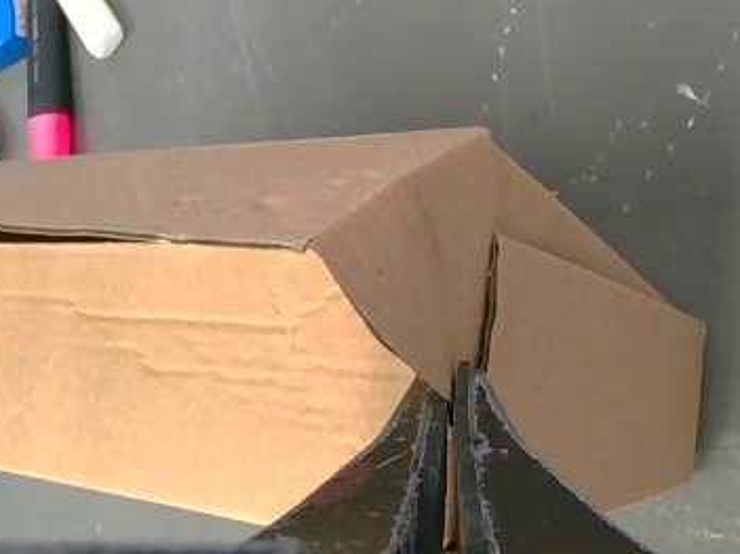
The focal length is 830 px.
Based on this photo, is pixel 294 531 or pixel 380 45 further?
pixel 380 45

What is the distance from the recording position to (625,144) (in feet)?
1.031

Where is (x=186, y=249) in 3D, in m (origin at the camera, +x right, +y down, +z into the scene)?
(-0.040, -0.006, 0.190)

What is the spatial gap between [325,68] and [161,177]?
0.212 metres

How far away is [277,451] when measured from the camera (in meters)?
0.168

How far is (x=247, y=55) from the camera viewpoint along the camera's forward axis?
422 millimetres

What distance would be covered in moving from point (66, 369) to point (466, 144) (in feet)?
0.373

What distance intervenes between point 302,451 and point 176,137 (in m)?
0.318

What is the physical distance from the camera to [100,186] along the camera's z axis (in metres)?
0.210

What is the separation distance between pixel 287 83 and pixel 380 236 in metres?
0.285

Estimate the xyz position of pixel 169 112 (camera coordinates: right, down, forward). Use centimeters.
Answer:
(-10.5, -8.7, 45.3)

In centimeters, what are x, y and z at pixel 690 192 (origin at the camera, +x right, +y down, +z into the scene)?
(12.1, -3.2, 30.0)

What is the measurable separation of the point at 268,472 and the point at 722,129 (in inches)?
8.53

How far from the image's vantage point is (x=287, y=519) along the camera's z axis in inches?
3.38

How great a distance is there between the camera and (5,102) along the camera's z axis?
20.95 inches

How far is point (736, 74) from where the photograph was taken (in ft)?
0.949

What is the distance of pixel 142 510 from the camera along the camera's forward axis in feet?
1.551

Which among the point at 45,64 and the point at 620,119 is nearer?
the point at 620,119

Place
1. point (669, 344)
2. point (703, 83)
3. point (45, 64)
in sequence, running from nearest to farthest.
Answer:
point (669, 344) < point (703, 83) < point (45, 64)

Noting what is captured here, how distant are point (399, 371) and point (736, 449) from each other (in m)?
0.195

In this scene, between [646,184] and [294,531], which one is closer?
[294,531]

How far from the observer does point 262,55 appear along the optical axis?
0.417 metres

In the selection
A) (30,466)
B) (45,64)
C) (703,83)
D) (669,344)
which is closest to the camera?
(30,466)
